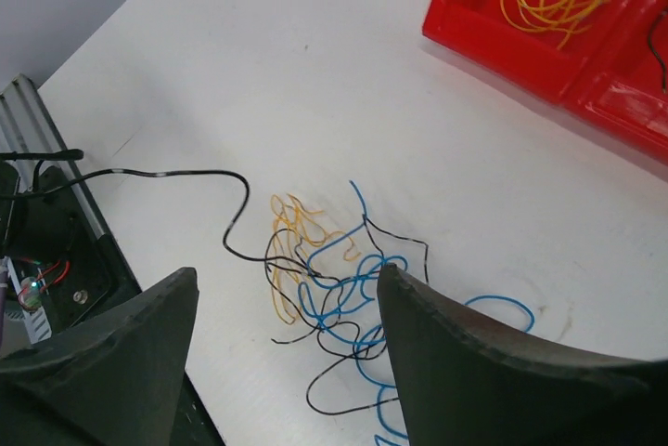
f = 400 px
In which lateral direction, left or right, does the red two-part bin at (595, 76) sit relative to the gripper? Right
What is the forward (approach-axis) distance from the jaw tips to the red two-part bin at (595, 76)? About 14.3 cm
